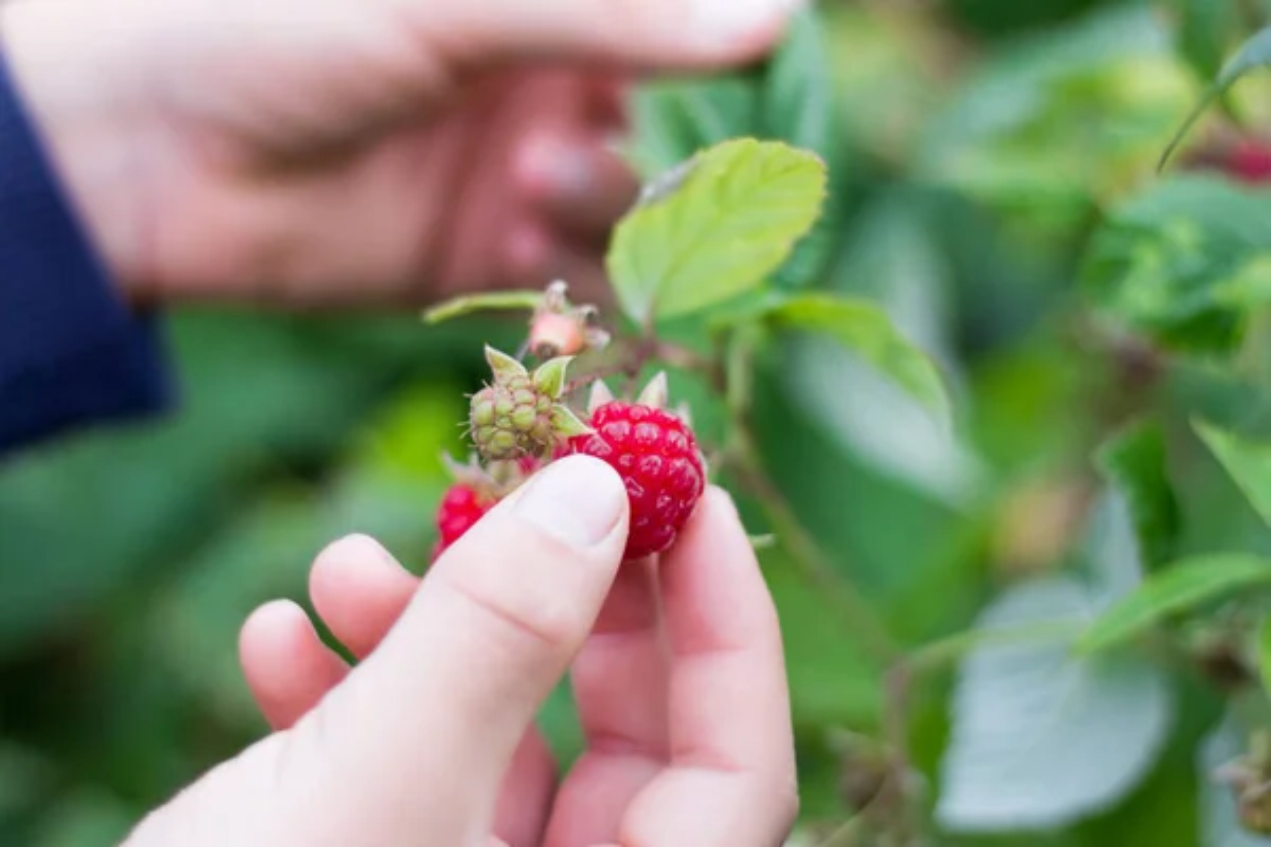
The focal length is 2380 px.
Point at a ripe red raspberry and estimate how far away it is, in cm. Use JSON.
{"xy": [647, 469], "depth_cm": 30.7}
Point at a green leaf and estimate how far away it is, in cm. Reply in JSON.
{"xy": [1047, 721], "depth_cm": 39.2}
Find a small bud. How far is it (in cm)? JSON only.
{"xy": [564, 325], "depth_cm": 32.5}
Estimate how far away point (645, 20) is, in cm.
48.4
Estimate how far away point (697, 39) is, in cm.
45.5
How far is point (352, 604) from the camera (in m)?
0.322
